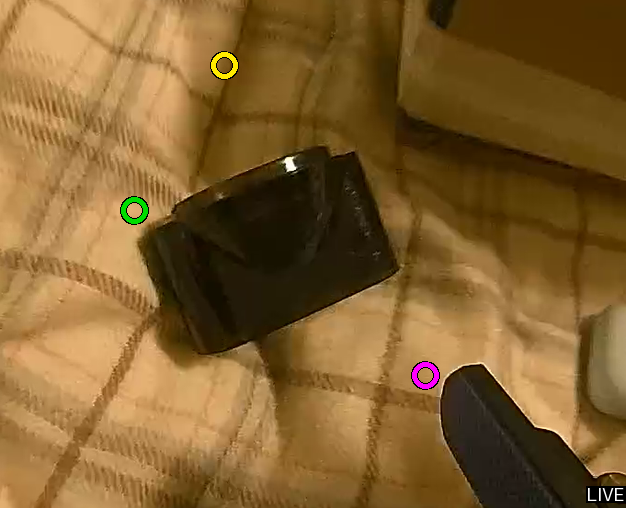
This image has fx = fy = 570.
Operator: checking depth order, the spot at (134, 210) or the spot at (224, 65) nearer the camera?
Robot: the spot at (134, 210)
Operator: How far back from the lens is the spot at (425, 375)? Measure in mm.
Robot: 184mm
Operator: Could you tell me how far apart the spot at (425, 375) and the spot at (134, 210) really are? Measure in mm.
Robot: 111mm
